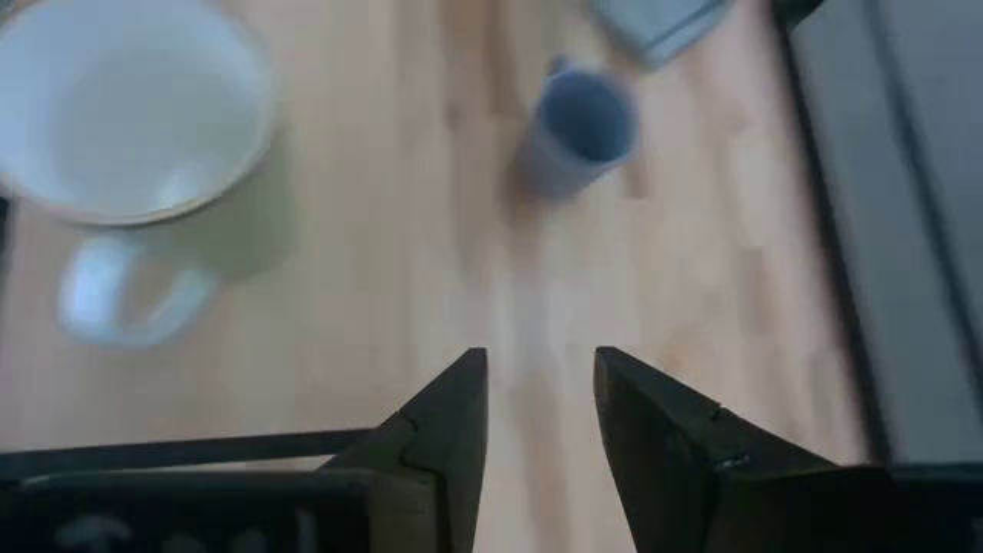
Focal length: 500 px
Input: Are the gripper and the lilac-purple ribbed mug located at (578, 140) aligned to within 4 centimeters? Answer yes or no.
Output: No.
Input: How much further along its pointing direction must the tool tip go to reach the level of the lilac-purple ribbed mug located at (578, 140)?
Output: Approximately 40.2 centimeters.
